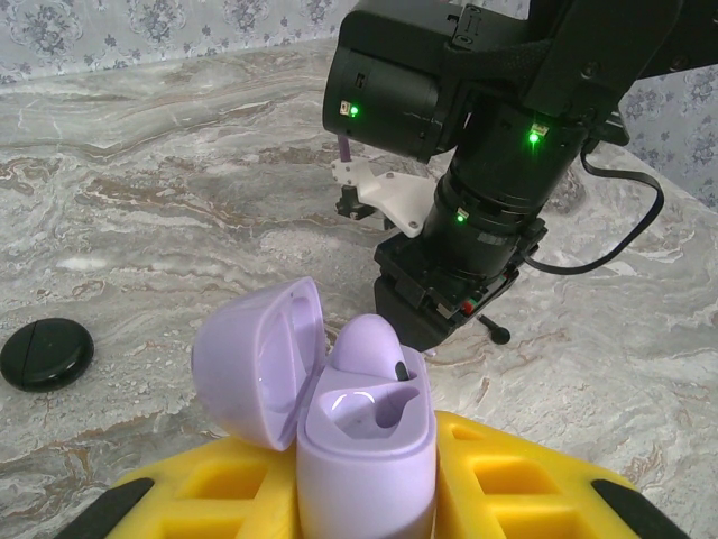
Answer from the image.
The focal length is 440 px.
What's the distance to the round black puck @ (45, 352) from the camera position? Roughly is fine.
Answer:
27 cm.
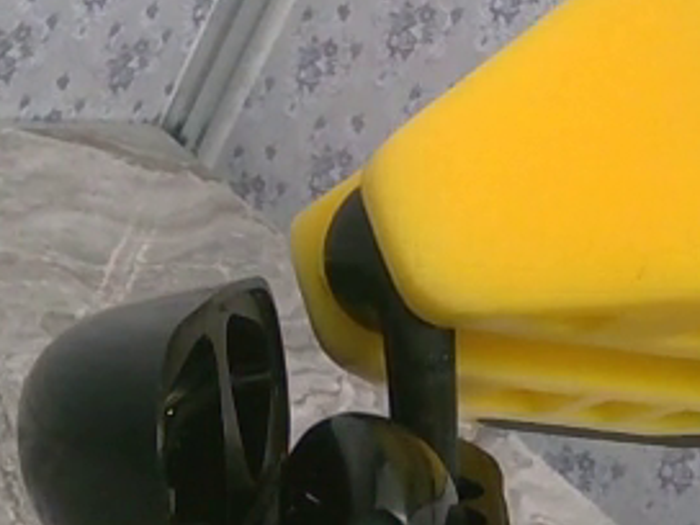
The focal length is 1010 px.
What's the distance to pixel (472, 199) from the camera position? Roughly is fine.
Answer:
8 cm.
